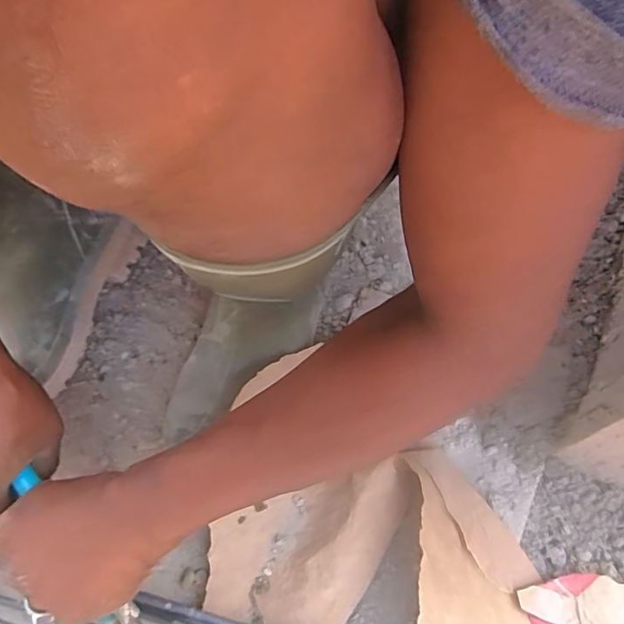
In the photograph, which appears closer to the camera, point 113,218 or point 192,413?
point 192,413

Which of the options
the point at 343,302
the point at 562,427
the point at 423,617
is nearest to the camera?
the point at 423,617

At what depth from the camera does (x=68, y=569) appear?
0.301 meters

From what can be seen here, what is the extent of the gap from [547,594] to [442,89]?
1.291 ft

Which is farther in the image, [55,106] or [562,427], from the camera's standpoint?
[562,427]

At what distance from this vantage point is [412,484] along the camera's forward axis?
0.411 metres

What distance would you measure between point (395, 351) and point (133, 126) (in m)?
0.177

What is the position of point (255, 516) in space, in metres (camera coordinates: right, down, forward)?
(-0.048, 0.177, 0.431)

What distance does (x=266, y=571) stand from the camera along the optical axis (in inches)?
16.25

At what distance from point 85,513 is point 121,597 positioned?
5.9 cm

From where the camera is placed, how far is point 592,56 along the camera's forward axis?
11.4 centimetres

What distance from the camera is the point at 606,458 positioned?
379mm

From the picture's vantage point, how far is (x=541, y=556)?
411mm

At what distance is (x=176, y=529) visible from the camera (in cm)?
30.2

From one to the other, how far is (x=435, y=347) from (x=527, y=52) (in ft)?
0.444

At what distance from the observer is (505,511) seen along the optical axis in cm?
40.7

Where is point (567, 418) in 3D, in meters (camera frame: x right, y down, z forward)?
(0.225, 0.094, 0.425)

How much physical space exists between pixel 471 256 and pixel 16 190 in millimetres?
403

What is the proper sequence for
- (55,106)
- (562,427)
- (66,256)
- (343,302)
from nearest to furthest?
(55,106) < (562,427) < (66,256) < (343,302)

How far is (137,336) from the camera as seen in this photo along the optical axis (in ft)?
1.696

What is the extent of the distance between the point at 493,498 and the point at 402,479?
0.084m

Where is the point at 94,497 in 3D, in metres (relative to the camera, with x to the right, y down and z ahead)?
(-0.131, 0.114, 0.312)

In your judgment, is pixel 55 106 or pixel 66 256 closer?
pixel 55 106
